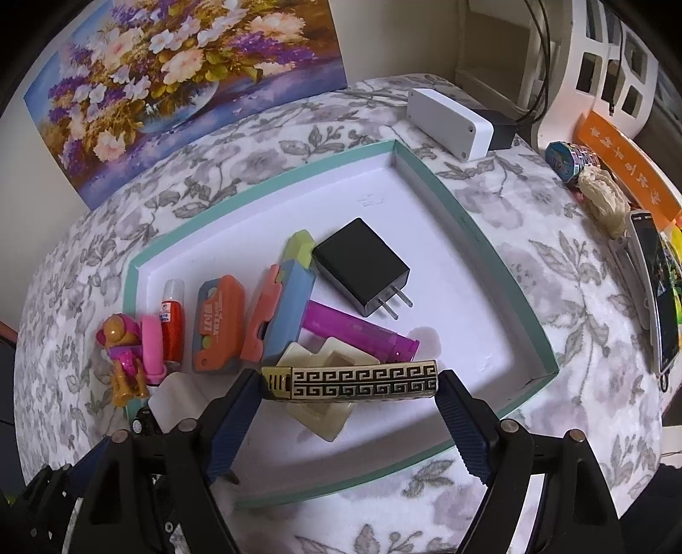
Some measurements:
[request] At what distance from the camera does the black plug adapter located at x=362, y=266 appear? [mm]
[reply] 159 mm
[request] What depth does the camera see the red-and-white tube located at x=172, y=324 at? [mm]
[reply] 176 mm
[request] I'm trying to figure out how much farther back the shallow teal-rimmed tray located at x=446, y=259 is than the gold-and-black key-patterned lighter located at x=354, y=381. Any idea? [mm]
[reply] 75 mm
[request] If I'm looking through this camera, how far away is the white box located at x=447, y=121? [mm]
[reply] 212 mm
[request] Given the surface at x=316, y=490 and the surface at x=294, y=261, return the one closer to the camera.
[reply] The surface at x=316, y=490
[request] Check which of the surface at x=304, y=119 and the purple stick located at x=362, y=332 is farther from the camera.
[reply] The surface at x=304, y=119
